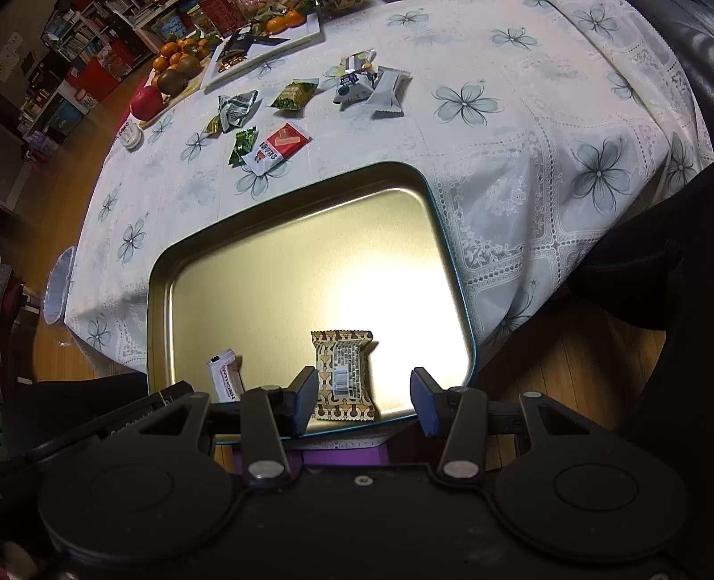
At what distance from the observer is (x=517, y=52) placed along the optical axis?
325 mm

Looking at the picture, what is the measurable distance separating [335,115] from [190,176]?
228 millimetres

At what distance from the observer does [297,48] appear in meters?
0.46

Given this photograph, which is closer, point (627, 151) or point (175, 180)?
point (627, 151)

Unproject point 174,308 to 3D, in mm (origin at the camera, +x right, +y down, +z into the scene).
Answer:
(-218, 18, 335)

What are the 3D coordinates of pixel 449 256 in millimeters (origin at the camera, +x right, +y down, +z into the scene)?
(64, -27, 249)

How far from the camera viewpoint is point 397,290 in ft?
0.88

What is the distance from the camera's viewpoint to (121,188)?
49.1cm

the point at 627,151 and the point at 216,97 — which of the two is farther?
the point at 216,97

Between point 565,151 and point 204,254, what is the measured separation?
0.39 metres

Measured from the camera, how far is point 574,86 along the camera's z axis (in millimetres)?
286

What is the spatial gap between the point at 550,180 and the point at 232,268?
12.95 inches

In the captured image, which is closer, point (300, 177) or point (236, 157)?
point (300, 177)

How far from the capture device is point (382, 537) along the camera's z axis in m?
0.04

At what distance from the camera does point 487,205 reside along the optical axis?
0.930ft

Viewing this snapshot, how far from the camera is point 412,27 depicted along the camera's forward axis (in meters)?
0.40

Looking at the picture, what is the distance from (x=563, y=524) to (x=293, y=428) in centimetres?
8.2

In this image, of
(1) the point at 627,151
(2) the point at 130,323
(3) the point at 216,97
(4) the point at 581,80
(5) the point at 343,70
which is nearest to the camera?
(1) the point at 627,151

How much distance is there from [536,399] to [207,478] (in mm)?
84

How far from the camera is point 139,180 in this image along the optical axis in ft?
1.54

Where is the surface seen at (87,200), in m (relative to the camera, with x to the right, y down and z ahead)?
(-1.464, -0.481, 1.243)

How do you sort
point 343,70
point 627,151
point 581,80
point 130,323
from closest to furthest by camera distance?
point 627,151
point 581,80
point 343,70
point 130,323

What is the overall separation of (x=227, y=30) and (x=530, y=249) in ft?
2.61
